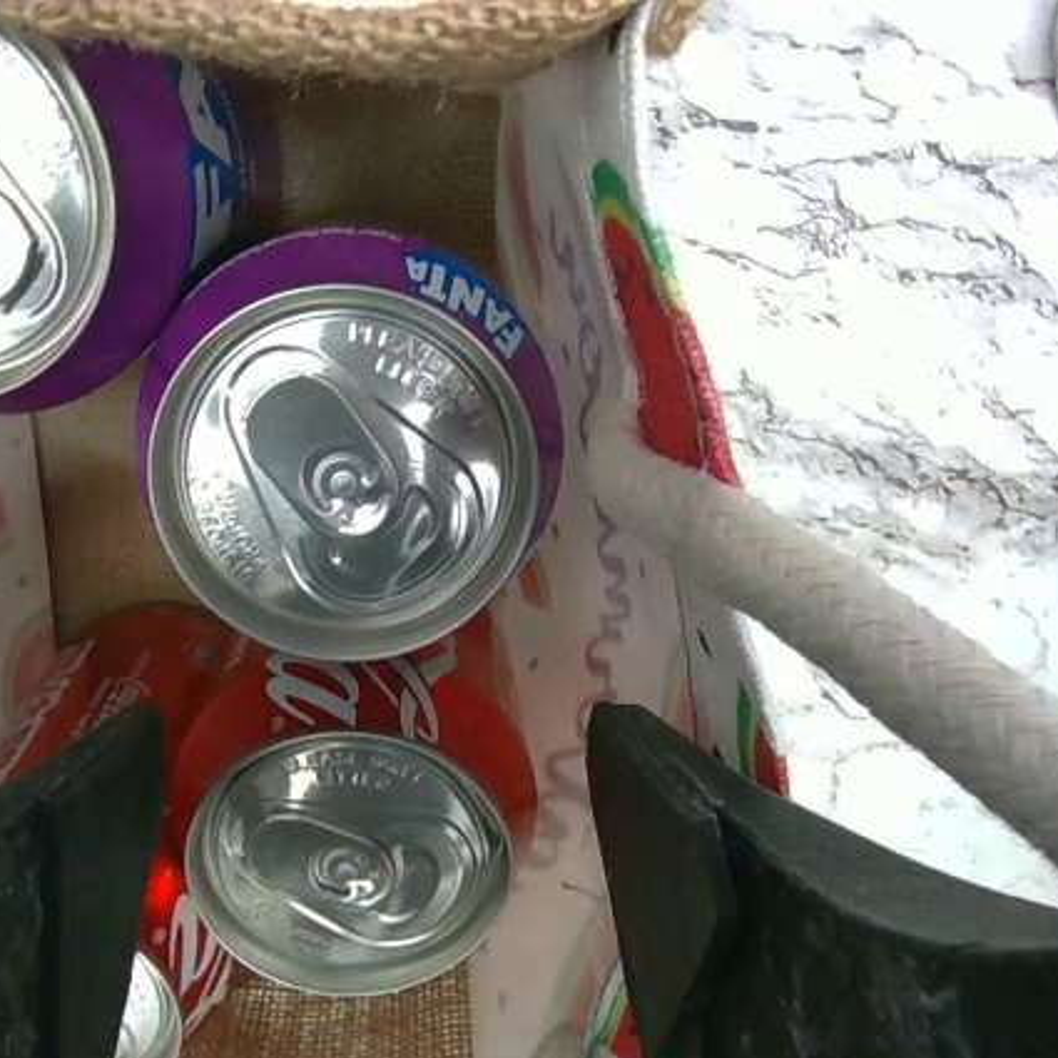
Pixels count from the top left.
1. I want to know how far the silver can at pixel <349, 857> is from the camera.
The depth is 0.160 meters.
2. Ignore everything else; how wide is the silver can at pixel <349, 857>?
Maybe 0.053 meters.
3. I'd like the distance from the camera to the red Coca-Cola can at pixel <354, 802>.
Approximately 0.157 meters.
